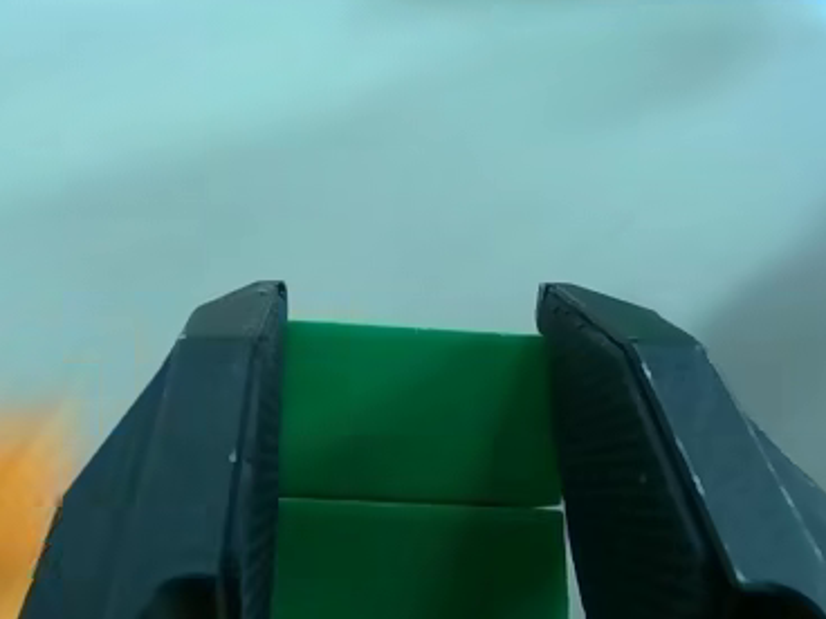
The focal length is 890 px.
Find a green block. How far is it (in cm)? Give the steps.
Pixel: (398, 413)
Endpoints: (419, 501), (427, 330)
Size in the image = √((427 − 419)² + (501 − 330)²) = 171 px
Real size ≈ 1.8 cm
Distance from the camera = focal length × real size / size in the image = 890 × 1.8 / 171 = 9.4 cm
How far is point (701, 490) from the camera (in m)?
0.061
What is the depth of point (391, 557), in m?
0.090
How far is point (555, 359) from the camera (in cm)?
9.3
